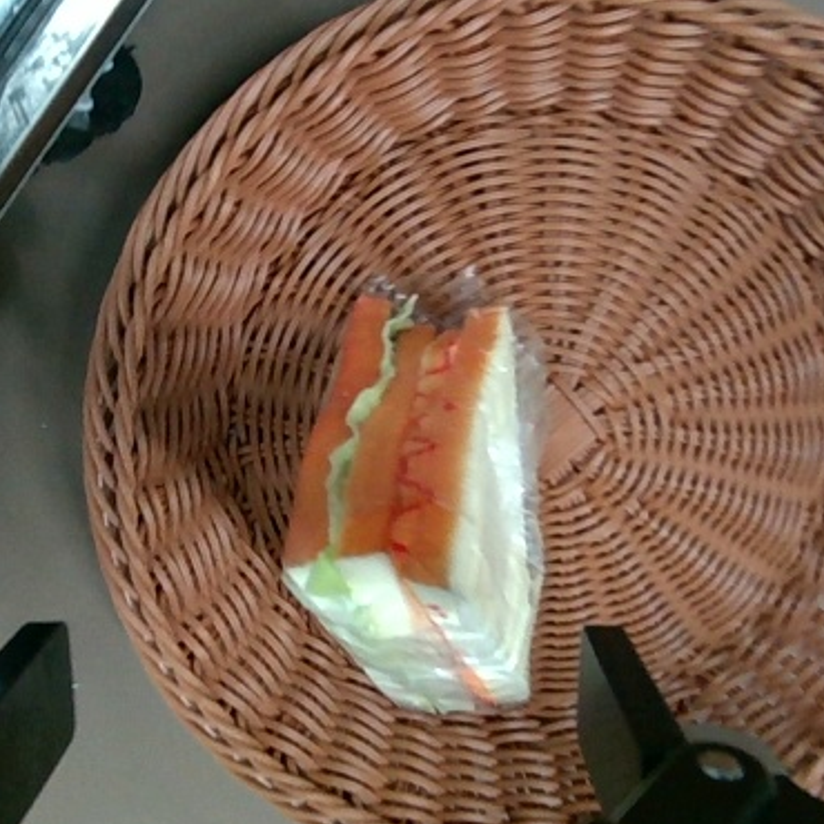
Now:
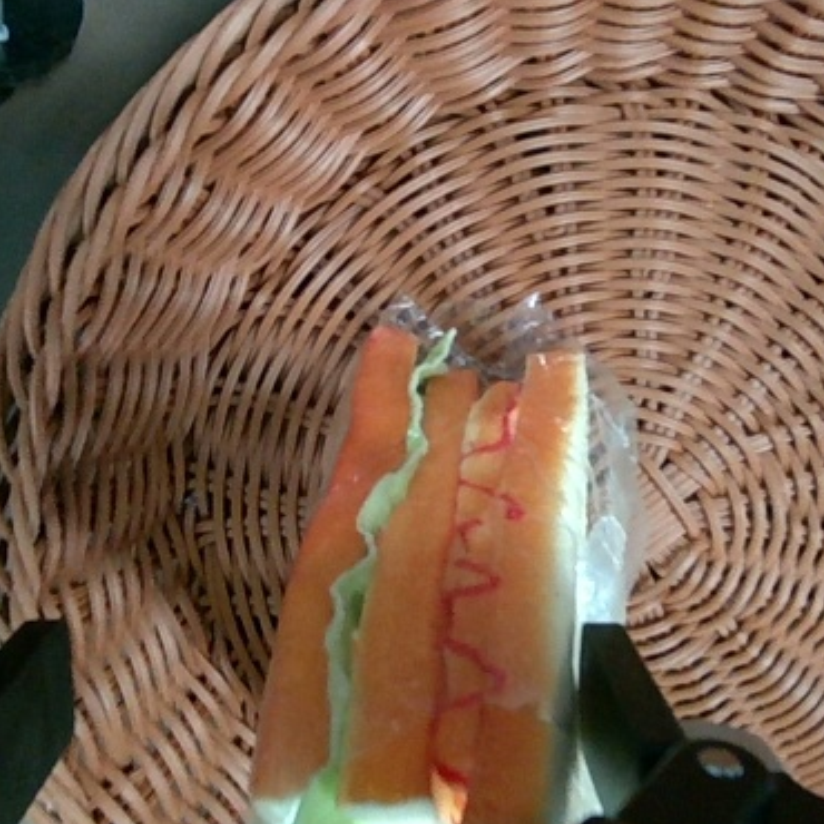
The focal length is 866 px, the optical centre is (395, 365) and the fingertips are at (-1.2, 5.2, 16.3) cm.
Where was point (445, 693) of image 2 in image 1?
[400, 507]
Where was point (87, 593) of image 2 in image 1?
[166, 493]
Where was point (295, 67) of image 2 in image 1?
[292, 119]
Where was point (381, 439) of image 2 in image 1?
[364, 369]
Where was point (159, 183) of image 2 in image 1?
[204, 203]
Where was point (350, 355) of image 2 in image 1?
[343, 319]
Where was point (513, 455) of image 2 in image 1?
[451, 374]
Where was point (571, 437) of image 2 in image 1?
[491, 361]
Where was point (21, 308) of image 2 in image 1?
[116, 292]
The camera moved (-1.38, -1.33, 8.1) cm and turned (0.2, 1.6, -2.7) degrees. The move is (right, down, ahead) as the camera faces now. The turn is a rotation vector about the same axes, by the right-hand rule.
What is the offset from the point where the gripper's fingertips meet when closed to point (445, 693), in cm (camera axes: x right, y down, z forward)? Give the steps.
Same point in image 1: (400, 507)
Lens distortion: small
Without the rotation = (400, 507) rotated by (-0.2, -1.6, 2.7) degrees = (369, 510)
Parallax in y = 510 − 693 = -183 px
Pixels from centre = 510 − 365 = 145 px
Depth = (focal length × move down − pixels from centre × move ahead) ÷ parallax = (866 × (-1.33) − 145 × 8.1) ÷ (-183) = (-1151.78 − 1174.5) ÷ (-183) = -2326.28 ÷ (-183) = 12.7 cm
Right of the camera = (x − centre x) × depth ÷ focal length = (445 − 395) × 12.7 ÷ 866 = 0.7 cm
Down from the camera = (y − centre y) × depth ÷ focal length = (693 − 365) × 12.7 ÷ 866 = 4.8 cm
From the fingertips = (right, down, depth) − fingertips = (0.7, 4.8, 12.7) − (-1.2, 5.2, 16.3) = (1.9, -0.4, -3.6) cm
Would the fingertips close on that exact spot? maybe
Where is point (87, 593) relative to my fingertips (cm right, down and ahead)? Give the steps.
Same point in image 1: (166, 493)
Lens distortion: small
Without the rotation = (166, 493) rotated by (-0.2, -1.6, 2.7) degrees = (134, 486)
Parallax in y = 486 − 593 = -107 px
Pixels from centre = 486 − 365 = 121 px
Depth = (focal length × move down − pixels from centre × move ahead) ÷ parallax = (866 × (-1.33) − 121 × 8.1) ÷ (-107) = (-1151.78 − 980.1) ÷ (-107) = -2131.88 ÷ (-107) = 19.9 cm
Right of the camera = (x − centre x) × depth ÷ focal length = (87 − 395) × 19.9 ÷ 866 = -7.1 cm
Down from the camera = (y − centre y) × depth ÷ focal length = (593 − 365) × 19.9 ÷ 866 = 5.2 cm
From the fingertips = (right, down, depth) − fingertips = (-7.1, 5.2, 19.9) − (-1.2, 5.2, 16.3) = (-5.9, 0.0, 3.6) cm
Would the fingertips close on that exact spot? no
